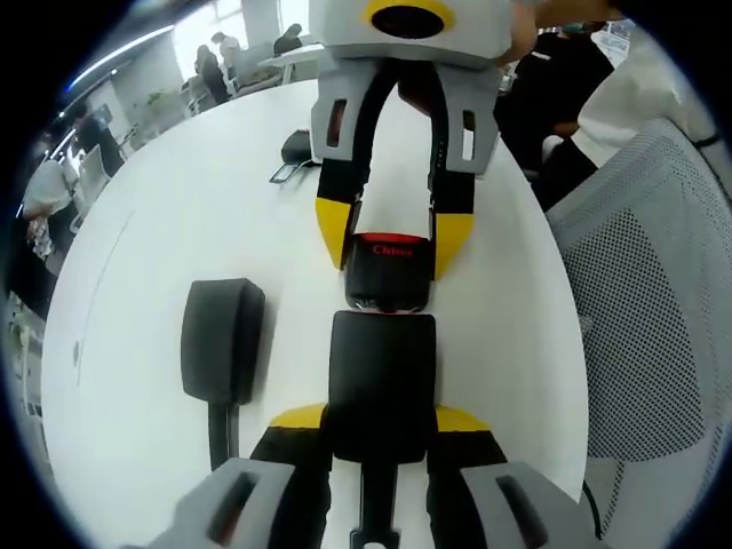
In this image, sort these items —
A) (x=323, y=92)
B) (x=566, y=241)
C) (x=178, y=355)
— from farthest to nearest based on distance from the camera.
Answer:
(x=566, y=241) > (x=178, y=355) > (x=323, y=92)

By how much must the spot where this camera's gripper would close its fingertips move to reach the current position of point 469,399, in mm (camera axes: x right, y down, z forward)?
(50, 3, 3)

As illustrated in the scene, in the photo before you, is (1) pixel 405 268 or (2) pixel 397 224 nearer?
(1) pixel 405 268

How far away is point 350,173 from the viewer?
0.380ft

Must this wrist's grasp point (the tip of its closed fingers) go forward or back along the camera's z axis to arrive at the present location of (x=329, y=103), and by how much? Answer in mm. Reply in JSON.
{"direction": "back", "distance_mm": 22}

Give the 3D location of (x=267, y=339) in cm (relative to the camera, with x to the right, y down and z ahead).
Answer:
(-6.5, 3.0, 13.5)

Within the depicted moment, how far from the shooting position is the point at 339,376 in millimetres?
101

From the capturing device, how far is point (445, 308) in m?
0.143

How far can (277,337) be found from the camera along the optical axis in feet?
0.445

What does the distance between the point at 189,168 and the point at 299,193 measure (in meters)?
0.203

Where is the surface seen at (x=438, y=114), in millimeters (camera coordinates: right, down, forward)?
(34, -92, 99)

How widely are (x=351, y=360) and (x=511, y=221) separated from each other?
0.566ft

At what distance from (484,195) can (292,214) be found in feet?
0.543

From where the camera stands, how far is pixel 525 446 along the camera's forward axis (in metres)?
0.103

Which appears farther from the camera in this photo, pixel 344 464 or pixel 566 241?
pixel 566 241

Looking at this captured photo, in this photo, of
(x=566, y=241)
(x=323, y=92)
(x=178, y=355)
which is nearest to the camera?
(x=323, y=92)

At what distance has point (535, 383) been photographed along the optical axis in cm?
12.1

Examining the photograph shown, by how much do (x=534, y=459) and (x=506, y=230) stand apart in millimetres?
171

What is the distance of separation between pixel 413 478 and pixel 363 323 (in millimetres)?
92

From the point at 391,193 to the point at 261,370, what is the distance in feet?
0.525

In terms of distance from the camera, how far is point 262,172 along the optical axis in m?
0.202

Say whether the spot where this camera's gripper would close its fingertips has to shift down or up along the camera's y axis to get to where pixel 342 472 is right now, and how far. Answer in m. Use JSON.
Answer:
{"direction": "down", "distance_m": 0.037}

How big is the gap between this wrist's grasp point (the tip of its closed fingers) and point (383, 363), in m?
0.030

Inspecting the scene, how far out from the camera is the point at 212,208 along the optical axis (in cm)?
18.2

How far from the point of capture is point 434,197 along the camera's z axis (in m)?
0.118

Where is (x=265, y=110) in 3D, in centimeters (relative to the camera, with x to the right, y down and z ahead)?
(-17.6, -29.3, 28.4)

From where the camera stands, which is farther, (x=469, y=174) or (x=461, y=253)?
(x=461, y=253)
